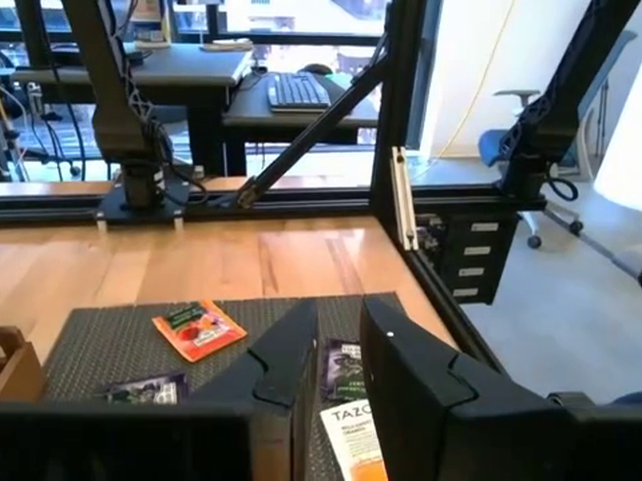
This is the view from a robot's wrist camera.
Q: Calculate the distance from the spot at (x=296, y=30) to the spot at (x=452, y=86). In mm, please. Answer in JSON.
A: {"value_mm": 1190}
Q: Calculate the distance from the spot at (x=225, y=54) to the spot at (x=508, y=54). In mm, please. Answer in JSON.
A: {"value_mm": 2328}
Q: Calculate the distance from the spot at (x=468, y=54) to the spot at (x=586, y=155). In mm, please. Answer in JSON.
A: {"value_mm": 1071}
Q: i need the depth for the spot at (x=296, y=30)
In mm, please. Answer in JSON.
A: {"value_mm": 3139}
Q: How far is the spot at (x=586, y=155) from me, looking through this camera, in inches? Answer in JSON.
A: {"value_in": 118.2}
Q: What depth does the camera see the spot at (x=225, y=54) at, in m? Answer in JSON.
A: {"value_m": 1.168}
